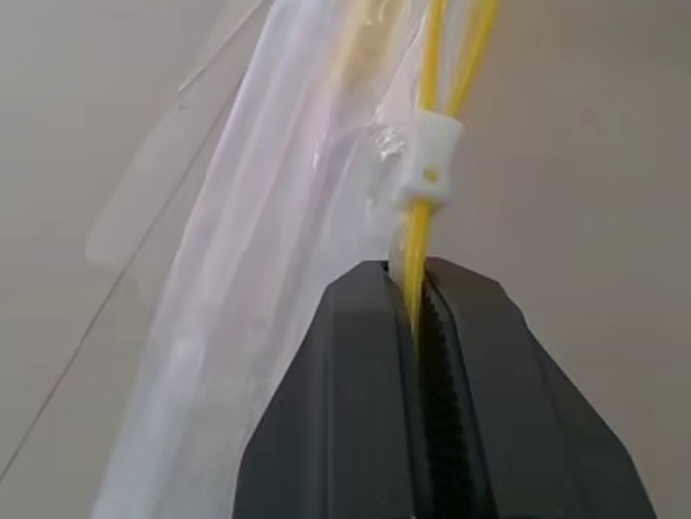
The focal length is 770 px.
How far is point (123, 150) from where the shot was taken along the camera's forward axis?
10.77 inches

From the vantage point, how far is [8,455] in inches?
8.95

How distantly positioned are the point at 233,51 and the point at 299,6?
0.107 ft

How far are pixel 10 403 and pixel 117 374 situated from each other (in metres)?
0.043

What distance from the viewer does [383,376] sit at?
0.071 metres

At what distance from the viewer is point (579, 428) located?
6.8 cm

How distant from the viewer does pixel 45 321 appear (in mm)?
249

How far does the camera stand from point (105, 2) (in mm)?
331

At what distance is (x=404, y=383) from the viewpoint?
0.232 ft

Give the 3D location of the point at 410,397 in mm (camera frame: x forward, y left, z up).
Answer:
(70, -6, -12)

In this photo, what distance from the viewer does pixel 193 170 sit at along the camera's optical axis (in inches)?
9.83

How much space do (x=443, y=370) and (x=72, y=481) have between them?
16.8 cm

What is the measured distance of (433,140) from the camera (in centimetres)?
9.7

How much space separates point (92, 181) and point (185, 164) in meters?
0.043

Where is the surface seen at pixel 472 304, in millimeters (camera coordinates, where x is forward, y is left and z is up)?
(80, -13, -5)

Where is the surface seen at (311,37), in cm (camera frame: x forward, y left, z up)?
(24.1, 1.1, 7.0)
